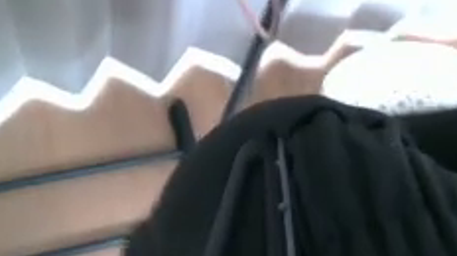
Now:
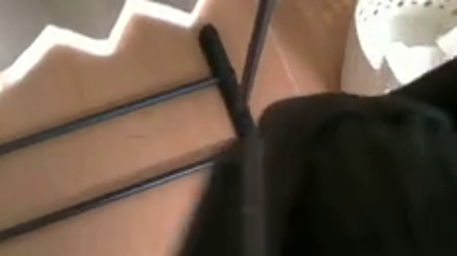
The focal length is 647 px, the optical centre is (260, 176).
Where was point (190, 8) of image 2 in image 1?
[162, 79]
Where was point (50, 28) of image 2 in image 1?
[27, 79]
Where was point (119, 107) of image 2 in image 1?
[84, 166]
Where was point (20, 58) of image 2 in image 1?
out of view
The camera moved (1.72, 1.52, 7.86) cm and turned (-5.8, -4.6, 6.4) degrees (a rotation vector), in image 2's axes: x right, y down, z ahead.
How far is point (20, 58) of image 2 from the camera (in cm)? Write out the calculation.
In image 1: out of view, so can't triangulate
Depth: about 132.2 cm
